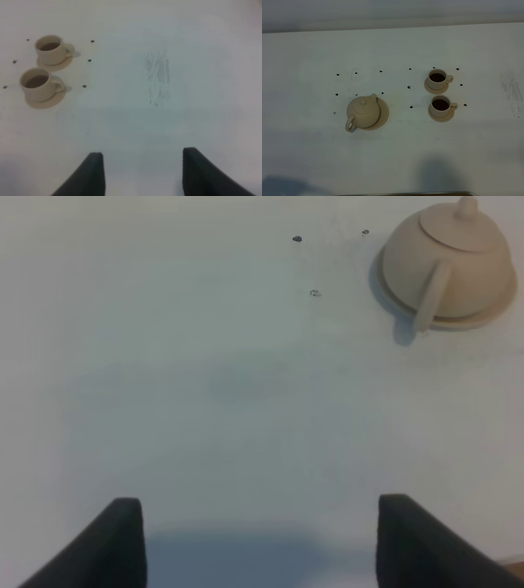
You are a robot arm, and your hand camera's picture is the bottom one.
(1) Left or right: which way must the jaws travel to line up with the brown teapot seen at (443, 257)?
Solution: right
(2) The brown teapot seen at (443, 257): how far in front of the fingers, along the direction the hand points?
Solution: about 253 mm
